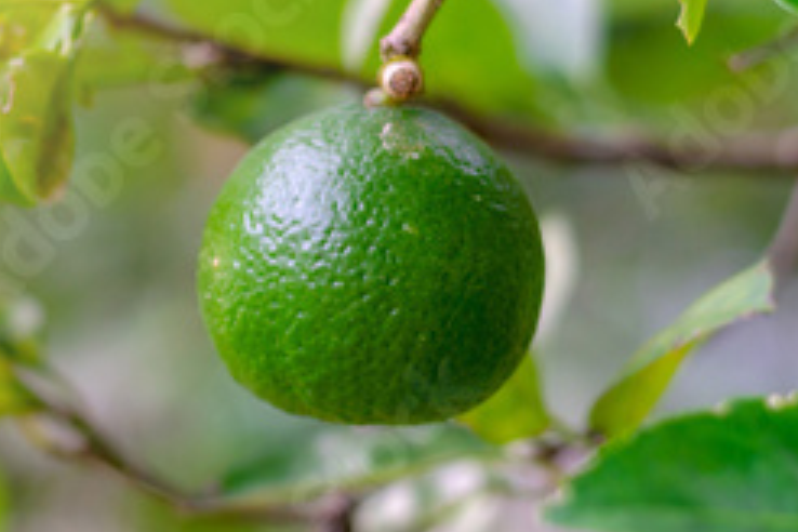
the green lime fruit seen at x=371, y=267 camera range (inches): 13.0
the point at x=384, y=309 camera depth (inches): 12.9
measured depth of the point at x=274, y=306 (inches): 13.3
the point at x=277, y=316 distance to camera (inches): 13.3
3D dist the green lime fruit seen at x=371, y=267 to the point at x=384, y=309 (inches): 0.3
